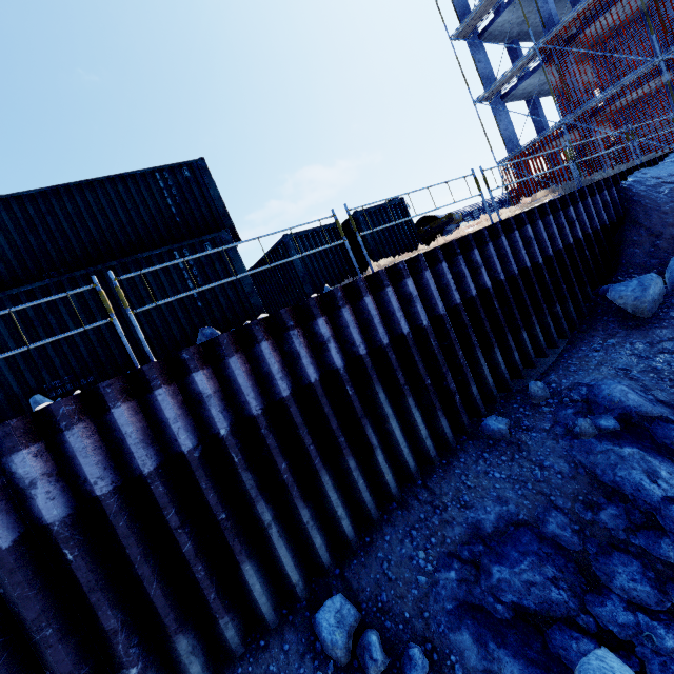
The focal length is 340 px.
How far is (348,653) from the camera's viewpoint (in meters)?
4.25

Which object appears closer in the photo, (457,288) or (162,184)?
(457,288)

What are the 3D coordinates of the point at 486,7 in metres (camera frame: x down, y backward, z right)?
(-18.80, -19.25, 8.51)

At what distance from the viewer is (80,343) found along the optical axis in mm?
7125

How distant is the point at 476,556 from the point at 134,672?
4525 mm

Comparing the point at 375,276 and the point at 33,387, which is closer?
the point at 375,276

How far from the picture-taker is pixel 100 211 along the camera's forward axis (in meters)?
8.73

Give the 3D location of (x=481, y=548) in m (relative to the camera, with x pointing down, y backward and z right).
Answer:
(3.05, -4.88, 2.09)

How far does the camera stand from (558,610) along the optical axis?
13.6 feet

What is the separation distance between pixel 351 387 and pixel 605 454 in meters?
4.14

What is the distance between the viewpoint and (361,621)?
4.56 metres

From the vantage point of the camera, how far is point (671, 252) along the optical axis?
882cm

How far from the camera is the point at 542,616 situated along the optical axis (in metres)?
4.13

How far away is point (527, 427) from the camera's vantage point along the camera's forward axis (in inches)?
247

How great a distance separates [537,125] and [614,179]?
58.8 feet

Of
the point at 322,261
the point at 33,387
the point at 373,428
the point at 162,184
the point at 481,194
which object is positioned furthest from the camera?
the point at 322,261

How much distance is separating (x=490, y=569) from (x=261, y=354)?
4383mm

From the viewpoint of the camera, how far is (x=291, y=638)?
14.9 ft

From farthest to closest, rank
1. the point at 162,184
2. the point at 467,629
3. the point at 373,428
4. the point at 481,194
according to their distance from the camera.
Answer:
the point at 162,184 → the point at 481,194 → the point at 373,428 → the point at 467,629

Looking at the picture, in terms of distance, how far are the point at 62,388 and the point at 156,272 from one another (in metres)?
3.09

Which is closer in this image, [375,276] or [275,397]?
[275,397]

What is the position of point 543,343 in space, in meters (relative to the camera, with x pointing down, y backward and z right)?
(0.16, -7.86, 4.82)

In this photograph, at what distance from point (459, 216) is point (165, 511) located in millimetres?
17764
